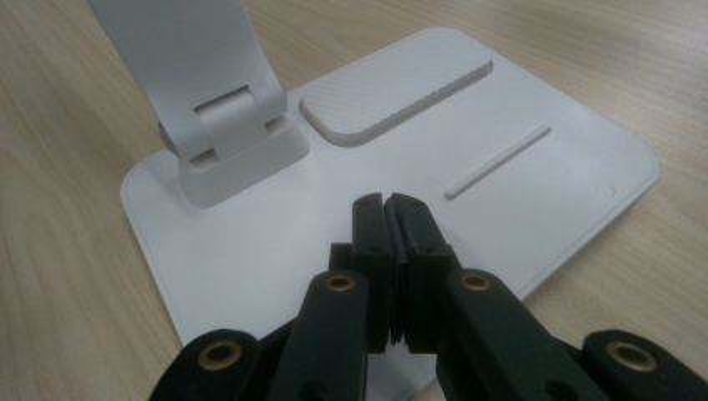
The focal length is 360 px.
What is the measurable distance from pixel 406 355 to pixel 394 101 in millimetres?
98

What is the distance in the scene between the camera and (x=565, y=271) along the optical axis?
122 millimetres

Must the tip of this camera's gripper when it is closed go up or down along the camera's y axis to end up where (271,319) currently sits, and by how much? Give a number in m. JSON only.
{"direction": "down", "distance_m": 0.027}

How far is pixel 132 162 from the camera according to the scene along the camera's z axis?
0.536ft

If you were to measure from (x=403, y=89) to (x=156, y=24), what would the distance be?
92 mm

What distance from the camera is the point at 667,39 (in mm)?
203

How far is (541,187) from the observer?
0.125 metres

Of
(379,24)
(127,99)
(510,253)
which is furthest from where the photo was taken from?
(379,24)

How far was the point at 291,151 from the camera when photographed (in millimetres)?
131

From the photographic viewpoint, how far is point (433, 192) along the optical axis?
125 mm

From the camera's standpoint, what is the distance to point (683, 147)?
0.153m

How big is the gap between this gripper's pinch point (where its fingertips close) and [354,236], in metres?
0.034

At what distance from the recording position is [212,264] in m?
0.113

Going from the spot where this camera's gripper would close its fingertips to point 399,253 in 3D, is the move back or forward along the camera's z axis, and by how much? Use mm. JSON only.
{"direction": "back", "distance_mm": 33}

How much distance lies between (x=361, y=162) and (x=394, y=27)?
132 millimetres

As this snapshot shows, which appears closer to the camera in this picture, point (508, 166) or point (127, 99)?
point (508, 166)

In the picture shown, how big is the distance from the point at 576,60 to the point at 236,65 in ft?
0.593

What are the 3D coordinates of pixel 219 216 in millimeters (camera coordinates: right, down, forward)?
(-45, 5, 122)

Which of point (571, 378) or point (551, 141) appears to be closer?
point (571, 378)

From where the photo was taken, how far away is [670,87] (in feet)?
0.582

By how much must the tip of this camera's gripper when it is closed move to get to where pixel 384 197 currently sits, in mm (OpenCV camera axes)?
(2, -7, 11)

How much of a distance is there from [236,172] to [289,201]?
2.0 cm

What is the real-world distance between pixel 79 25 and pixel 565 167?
0.999 feet

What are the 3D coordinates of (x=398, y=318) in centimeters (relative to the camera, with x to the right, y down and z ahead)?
(1.0, 2.6, 7.9)

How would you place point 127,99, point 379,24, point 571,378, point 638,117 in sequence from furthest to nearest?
1. point 379,24
2. point 127,99
3. point 638,117
4. point 571,378

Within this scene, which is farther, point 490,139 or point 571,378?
point 490,139

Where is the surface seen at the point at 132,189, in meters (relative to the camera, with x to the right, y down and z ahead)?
(-0.080, -0.004, 0.130)
